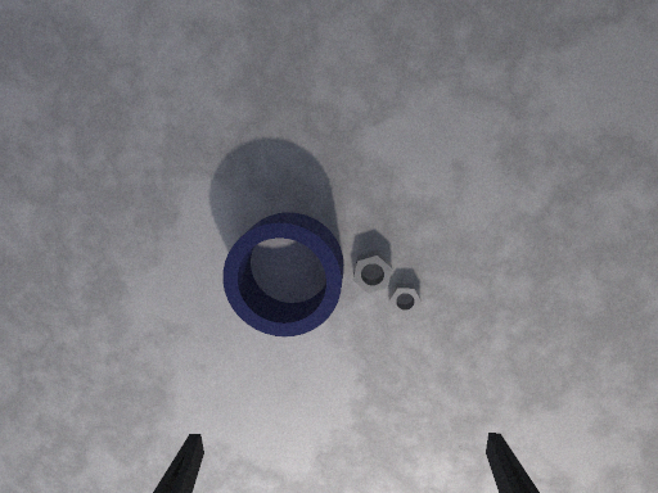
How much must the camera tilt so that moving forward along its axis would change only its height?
15°
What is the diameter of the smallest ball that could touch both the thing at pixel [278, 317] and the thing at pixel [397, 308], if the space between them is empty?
4.6 cm
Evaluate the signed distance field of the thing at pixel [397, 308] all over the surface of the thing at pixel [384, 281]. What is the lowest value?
0.9 cm
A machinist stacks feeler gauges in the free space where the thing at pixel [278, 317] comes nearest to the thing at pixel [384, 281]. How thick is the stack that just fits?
0.9 cm
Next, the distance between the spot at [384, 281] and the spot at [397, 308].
3.0 cm
